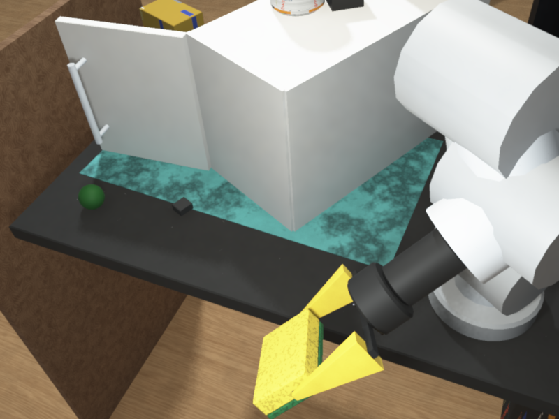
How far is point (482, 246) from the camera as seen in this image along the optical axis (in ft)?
1.51

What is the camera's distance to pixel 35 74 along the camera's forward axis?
42.08 inches

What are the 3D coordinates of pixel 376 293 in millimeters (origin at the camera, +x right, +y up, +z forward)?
(84, -73, 498)

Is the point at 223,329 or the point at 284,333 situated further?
the point at 223,329

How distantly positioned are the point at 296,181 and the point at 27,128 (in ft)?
1.95

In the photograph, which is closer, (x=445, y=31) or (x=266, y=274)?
(x=445, y=31)

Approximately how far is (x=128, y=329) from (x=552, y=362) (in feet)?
3.97

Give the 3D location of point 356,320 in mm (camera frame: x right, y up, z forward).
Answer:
(98, -142, 736)

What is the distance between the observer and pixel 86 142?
125.2 cm

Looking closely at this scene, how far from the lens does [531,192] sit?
43.1 cm

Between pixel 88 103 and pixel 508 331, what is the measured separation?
0.68 meters

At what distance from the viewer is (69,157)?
1.21 meters

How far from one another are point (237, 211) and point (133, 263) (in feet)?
0.57

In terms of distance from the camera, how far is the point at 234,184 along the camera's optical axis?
919 millimetres

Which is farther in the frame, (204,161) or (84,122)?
(84,122)

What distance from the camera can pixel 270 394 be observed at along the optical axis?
0.51 meters

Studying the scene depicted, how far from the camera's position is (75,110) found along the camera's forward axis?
3.916 feet

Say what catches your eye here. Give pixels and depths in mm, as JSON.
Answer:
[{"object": "sponge", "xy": [288, 362], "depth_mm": 528}, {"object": "ball", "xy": [91, 197], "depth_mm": 878}, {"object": "block", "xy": [182, 206], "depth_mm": 879}]
